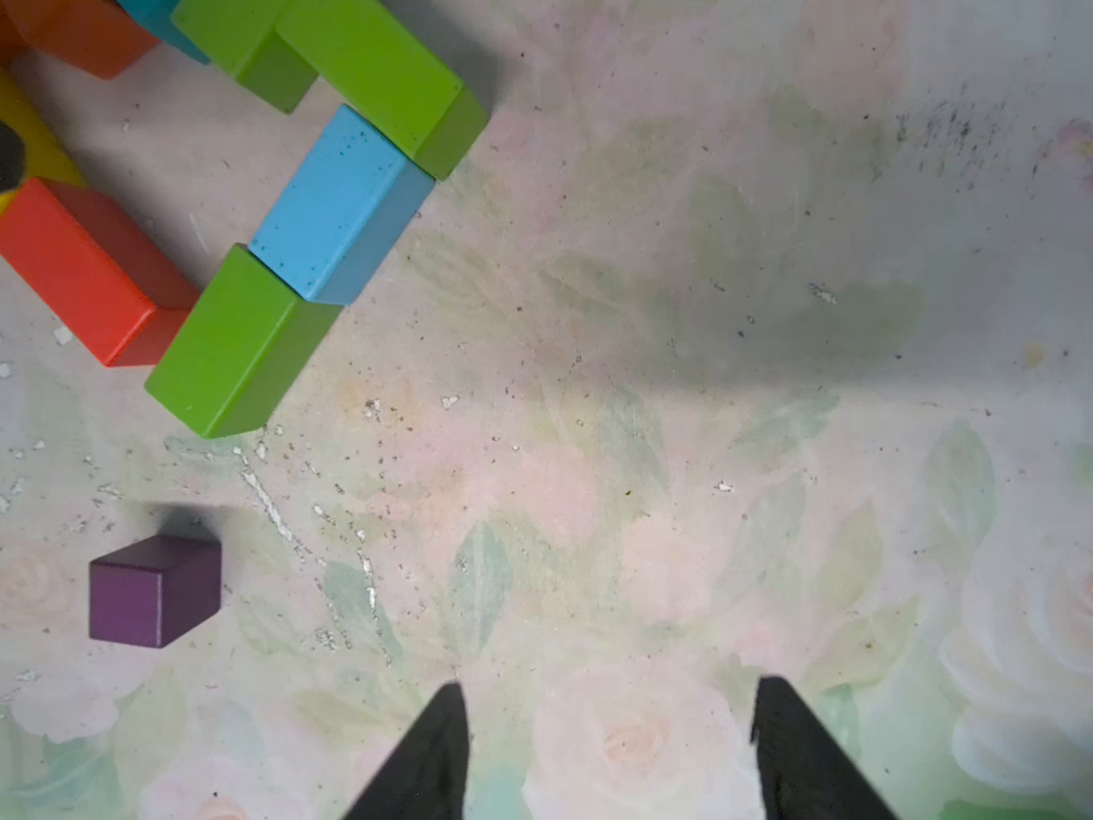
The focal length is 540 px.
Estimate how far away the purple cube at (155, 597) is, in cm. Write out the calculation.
Real size ~ 4.1 cm
Edges: (155, 535), (155, 647)
Size in the image = 647 - 535 = 112 px
Distance = focal length * real size / size in the image = 540 * 4.1 / 112 = 19.8 cm
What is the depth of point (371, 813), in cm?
6.6
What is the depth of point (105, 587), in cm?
20.3
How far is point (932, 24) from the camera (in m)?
0.198
